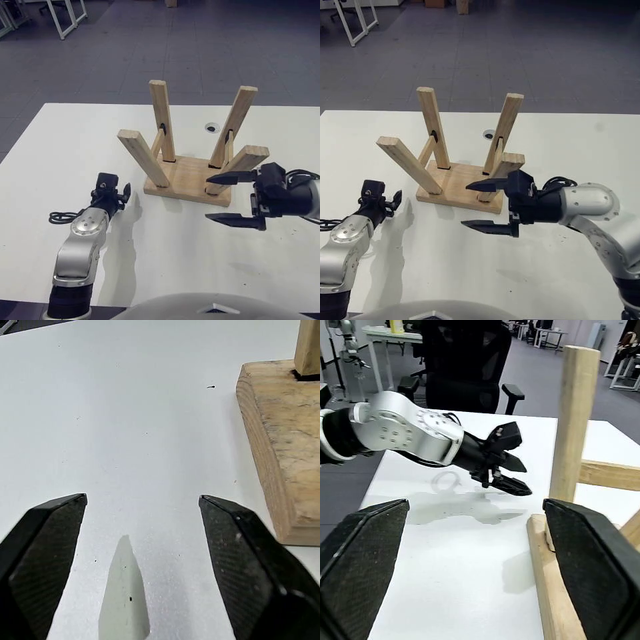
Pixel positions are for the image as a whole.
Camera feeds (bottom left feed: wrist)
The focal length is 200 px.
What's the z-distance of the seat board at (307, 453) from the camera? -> 0.112m
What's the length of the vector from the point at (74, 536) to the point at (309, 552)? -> 0.116m
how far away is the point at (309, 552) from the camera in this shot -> 0.107m
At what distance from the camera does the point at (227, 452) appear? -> 0.150m
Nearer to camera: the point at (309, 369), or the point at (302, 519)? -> the point at (302, 519)
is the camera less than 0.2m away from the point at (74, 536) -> yes
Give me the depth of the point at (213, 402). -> 0.186m
